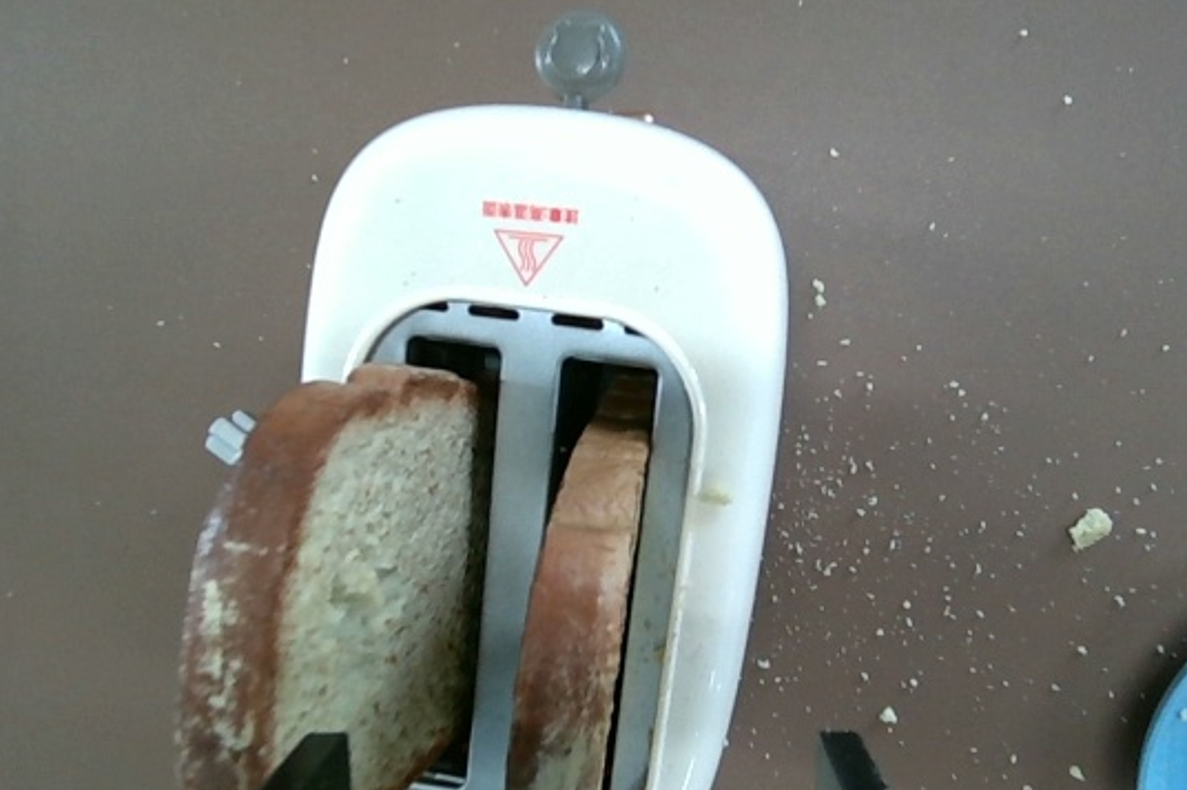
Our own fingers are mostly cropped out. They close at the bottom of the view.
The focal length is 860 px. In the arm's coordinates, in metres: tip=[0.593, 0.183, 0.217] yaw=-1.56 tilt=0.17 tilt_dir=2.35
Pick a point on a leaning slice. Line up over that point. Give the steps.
Leaning slice: at (346, 580)
Where the gripper would land: (584, 756)
Offset right in the picture ≈ -0.052 m
Offset up in the picture ≈ 0.030 m
Picture right, in the arm's axes = (cos(yaw), sin(yaw)) = (cos(-1.56), sin(-1.56)) = (0.011, -1.000)
Picture up, in the arm's axes = (-sin(yaw), cos(yaw)) = (1.000, 0.011)
Move = offset right × picture right + offset up × picture up = -0.052 × (0.011, -1.000) + 0.030 × (1.000, 0.011) = (0.029, 0.052) m
New position = tip + move = (0.593, 0.183) + (0.029, 0.052) = (0.622, 0.235) m
Distance to move = √(0.029² + 0.052²) = 0.060 m
Lined up to begin with (within 0.02 m)? 0.060 ≥ 0.02, so no
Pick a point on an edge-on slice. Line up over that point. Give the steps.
Edge-on slice: at (576, 667)
Where the gripper would land: (584, 756)
Offset right in the picture ≈ -0.001 m
Offset up in the picture ≈ 0.019 m
Picture right, in the arm's axes = (cos(yaw), sin(yaw)) = (cos(-1.56), sin(-1.56)) = (0.011, -1.000)
Picture up, in the arm's axes = (-sin(yaw), cos(yaw)) = (1.000, 0.011)
Move = offset right × picture right + offset up × picture up = -0.001 × (0.011, -1.000) + 0.019 × (1.000, 0.011) = (0.019, 0.001) m
New position = tip + move = (0.593, 0.183) + (0.019, 0.001) = (0.612, 0.184) m
Distance to move = √(0.019² + 0.001²) = 0.019 m
Lined up to begin with (within 0.02 m)? 0.019 < 0.02, so yes
